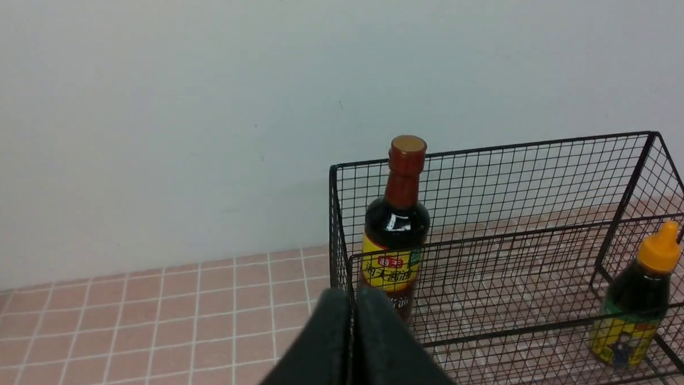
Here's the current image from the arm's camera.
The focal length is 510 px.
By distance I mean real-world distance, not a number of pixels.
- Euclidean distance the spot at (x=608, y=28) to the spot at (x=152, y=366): 682 mm
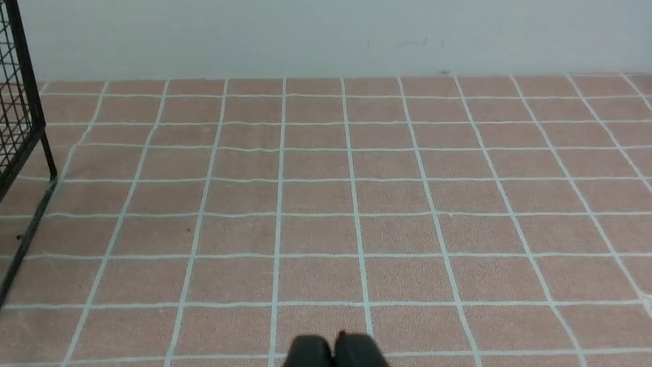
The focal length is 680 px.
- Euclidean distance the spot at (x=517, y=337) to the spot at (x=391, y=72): 309 mm
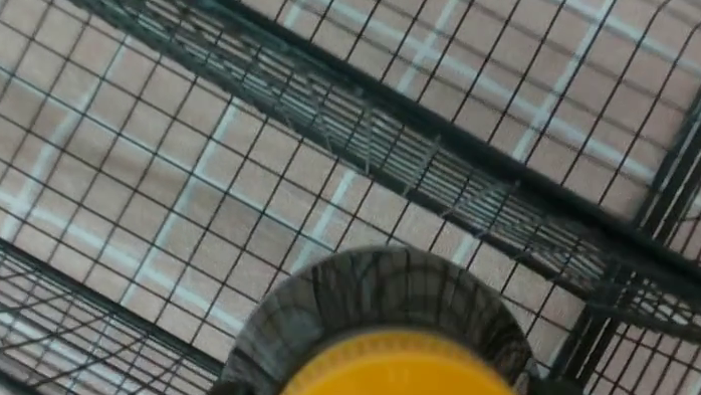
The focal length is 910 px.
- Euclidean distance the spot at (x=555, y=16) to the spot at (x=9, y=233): 212 mm
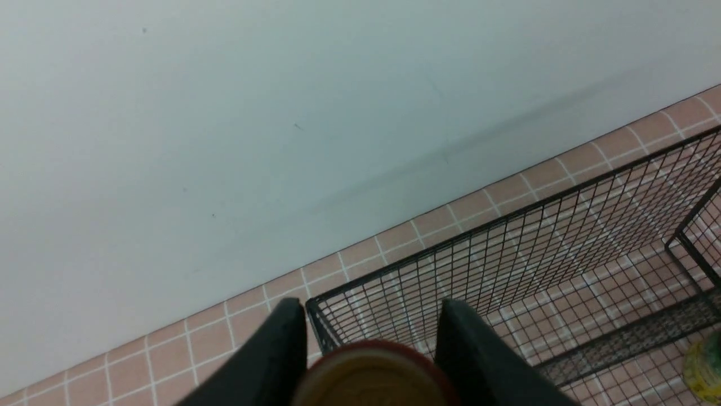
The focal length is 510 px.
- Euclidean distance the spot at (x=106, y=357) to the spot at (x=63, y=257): 230 mm
